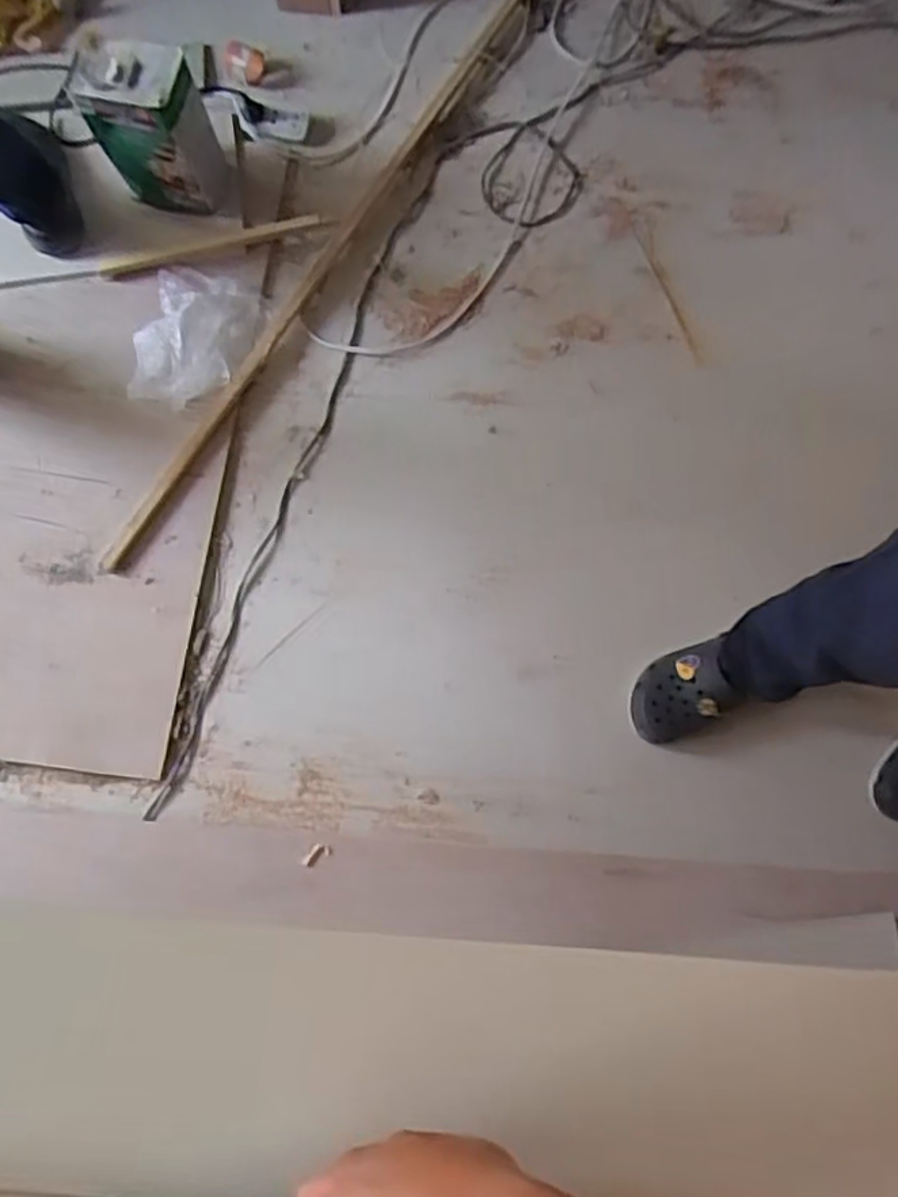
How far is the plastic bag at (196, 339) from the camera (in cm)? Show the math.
Edges: (228, 277), (173, 409)
Physical size ~ 22.5 cm
Apparent size = sqrt((228 - 173)**2 + (409 - 277)**2) = 143 px
Focal length ~ 800 px
Depth = focal length * physical size / apparent size = 800 * 22.5 / 143 = 125.9 cm
